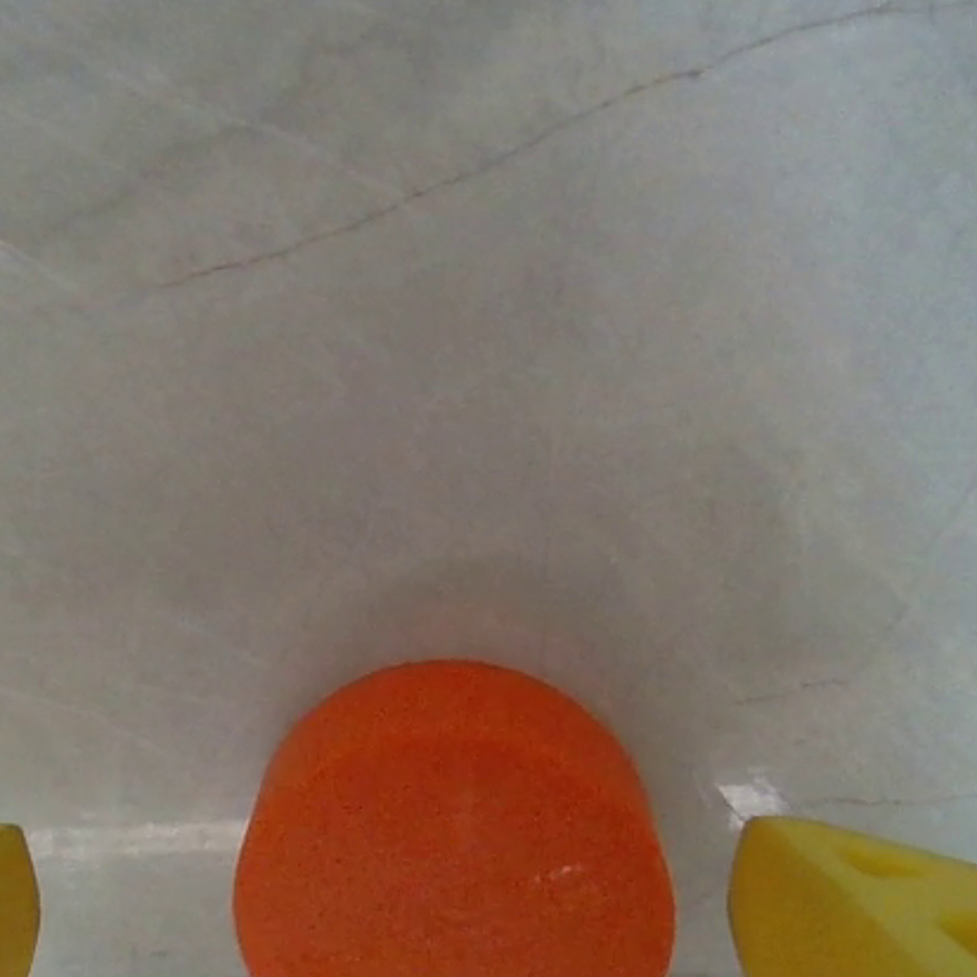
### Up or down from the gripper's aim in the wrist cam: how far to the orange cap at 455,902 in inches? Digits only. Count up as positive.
-0.5

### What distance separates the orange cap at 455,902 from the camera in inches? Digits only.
4.1

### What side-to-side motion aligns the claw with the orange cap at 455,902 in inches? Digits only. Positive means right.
0.3

